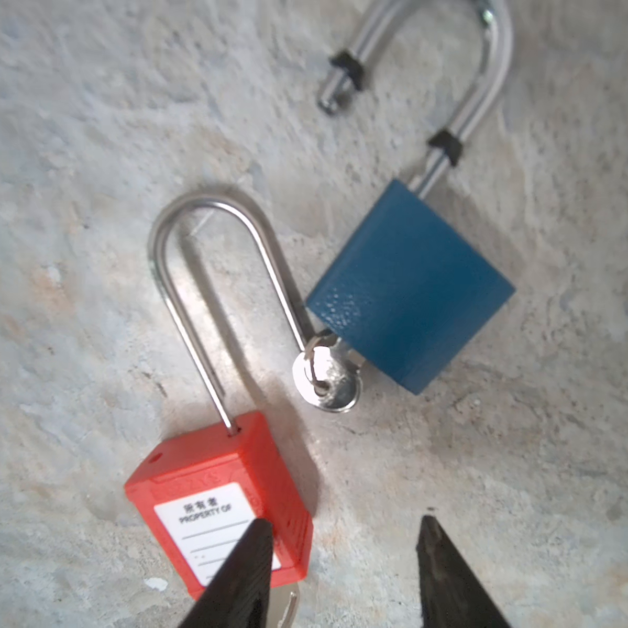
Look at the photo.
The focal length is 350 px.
Input: To the gripper's fingertips, which is closer: the padlock shackle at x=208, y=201 or the white label? Return JSON.
Output: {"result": "white label"}
Input: Would the red padlock be close enough for the gripper fingertips to reach if they can move at most 7cm in a straight line? Return JSON.
Output: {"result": true}
